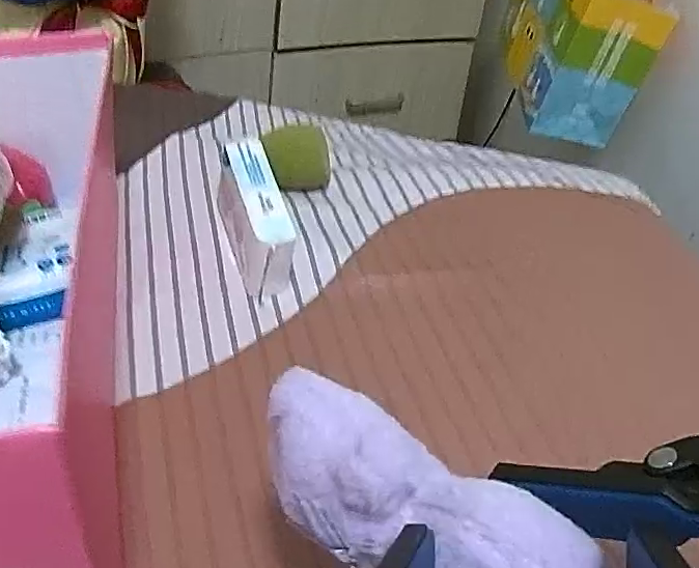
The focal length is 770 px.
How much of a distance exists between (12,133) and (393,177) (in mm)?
246

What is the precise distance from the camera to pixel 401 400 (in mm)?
345

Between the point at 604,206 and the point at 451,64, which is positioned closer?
the point at 604,206

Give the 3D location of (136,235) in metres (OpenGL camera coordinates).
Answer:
(-0.123, 0.029, -0.431)

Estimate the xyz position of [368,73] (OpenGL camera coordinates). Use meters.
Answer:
(0.021, 0.336, -1.208)

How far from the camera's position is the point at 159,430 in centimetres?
31.8

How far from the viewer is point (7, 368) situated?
0.328 meters

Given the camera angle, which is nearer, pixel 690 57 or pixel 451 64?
pixel 690 57

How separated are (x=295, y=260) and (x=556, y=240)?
0.543ft

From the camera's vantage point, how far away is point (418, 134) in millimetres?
1318

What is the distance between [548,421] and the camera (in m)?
0.340

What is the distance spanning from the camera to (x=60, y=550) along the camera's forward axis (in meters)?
0.193

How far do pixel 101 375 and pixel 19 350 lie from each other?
0.096 metres

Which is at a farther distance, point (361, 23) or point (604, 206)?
point (361, 23)

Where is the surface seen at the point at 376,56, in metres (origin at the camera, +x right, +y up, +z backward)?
(0.033, 0.360, -1.193)

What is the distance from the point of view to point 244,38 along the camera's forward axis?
1.091 meters

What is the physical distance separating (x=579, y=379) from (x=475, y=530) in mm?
242

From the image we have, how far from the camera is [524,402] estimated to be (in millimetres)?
349

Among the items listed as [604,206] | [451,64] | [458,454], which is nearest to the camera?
[458,454]

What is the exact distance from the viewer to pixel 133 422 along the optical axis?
32.0cm

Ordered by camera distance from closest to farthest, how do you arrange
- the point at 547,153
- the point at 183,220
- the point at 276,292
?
the point at 276,292, the point at 183,220, the point at 547,153

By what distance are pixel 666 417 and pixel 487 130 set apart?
1017 millimetres

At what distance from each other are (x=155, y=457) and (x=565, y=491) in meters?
0.188
